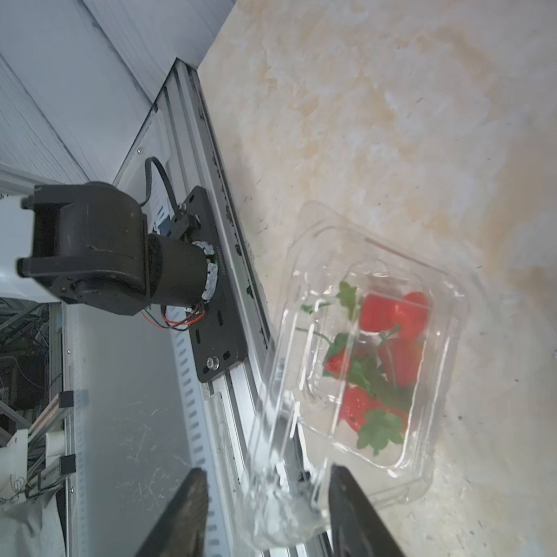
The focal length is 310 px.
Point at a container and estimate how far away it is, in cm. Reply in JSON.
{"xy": [369, 320], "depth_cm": 20.2}
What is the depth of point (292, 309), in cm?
24.8
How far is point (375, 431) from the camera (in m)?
0.192
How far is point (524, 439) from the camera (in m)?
0.144
